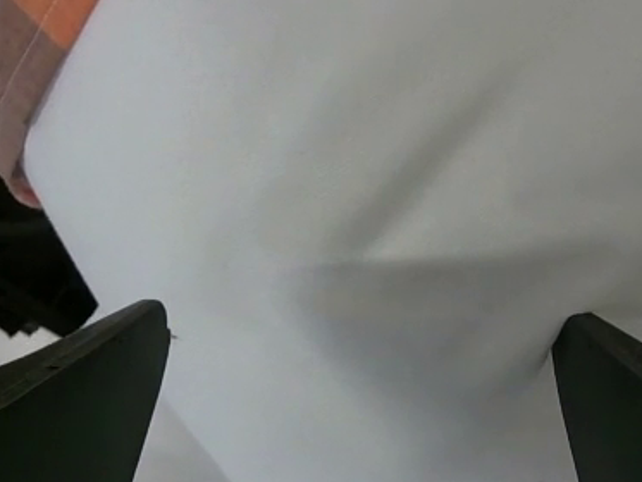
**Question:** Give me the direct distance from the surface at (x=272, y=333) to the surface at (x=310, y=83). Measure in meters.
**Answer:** 0.065 meters

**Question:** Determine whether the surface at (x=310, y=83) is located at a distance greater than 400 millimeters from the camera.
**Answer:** No

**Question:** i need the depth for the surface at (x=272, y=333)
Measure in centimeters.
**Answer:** 17.7 centimeters

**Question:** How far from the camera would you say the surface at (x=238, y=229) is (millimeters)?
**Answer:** 171 millimeters

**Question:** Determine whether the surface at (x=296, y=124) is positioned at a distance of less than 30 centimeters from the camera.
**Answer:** Yes

